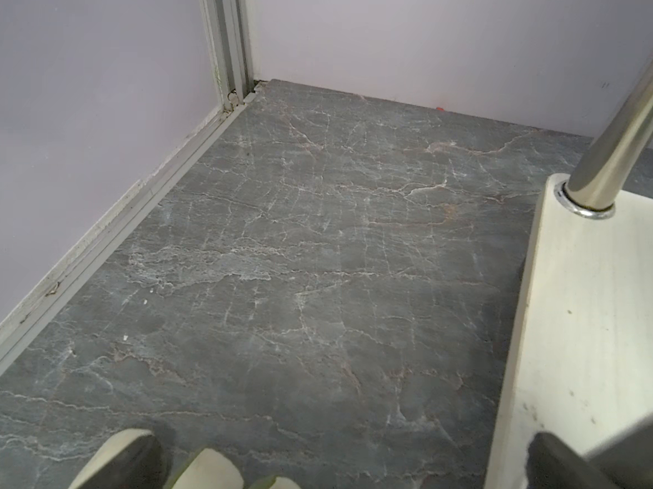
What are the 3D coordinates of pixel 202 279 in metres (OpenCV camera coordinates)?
(-0.081, 0.022, 0.249)

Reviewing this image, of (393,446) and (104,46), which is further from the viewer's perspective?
(104,46)

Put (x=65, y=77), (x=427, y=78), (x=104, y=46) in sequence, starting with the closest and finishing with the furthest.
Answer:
1. (x=65, y=77)
2. (x=104, y=46)
3. (x=427, y=78)

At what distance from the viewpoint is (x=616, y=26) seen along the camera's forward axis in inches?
13.25

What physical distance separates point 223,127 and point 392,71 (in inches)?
7.66

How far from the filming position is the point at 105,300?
236mm

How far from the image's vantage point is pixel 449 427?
0.616 ft

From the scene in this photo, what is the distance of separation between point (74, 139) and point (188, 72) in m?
0.148

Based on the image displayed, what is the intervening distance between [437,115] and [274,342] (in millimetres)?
296

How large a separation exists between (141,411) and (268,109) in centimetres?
29.8

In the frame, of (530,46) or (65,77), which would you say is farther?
(530,46)

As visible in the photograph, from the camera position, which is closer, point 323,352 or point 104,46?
point 323,352

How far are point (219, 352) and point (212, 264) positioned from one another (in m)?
0.065

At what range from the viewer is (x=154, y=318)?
22.7 centimetres

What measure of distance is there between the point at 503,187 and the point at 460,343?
0.160 metres

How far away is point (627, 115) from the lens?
16.5 cm

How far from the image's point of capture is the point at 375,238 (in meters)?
0.276

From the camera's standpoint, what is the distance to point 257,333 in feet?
0.729

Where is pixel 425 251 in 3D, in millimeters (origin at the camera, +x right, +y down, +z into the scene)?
(72, 5, 267)

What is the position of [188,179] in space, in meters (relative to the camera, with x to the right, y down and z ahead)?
(-0.116, -0.052, 0.318)

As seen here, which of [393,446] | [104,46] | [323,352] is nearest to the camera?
[393,446]

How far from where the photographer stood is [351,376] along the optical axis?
20.5 cm

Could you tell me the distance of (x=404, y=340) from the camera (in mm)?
220
